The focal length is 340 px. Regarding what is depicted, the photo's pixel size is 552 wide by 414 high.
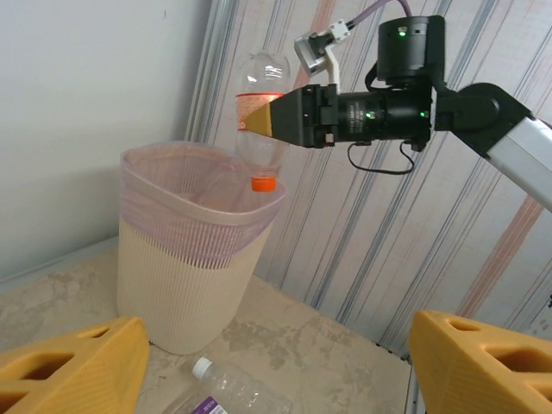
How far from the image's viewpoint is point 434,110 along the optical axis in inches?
14.14

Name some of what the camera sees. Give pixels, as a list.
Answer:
- clear plastic bottle [263,78]

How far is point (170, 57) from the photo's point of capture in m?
0.827

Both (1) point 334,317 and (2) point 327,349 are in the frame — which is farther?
(1) point 334,317

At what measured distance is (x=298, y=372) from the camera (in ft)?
2.055

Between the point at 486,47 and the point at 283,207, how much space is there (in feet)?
1.748

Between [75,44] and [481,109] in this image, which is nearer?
[481,109]

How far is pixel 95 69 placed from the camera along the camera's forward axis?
67.6cm

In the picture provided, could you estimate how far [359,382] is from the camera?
0.644 meters

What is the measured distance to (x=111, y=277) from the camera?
2.322 feet

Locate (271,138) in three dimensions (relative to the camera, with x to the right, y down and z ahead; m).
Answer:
(-0.001, -0.077, 0.390)

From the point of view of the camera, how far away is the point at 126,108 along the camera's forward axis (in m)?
0.781

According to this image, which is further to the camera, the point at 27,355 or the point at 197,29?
the point at 197,29

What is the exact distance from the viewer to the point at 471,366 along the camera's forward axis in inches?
2.59

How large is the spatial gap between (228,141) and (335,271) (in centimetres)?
43.4

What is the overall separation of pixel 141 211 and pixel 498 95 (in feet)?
1.526

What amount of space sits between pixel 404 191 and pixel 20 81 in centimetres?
75.7

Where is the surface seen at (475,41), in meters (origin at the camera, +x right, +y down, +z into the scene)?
(0.375, -0.301, 0.614)
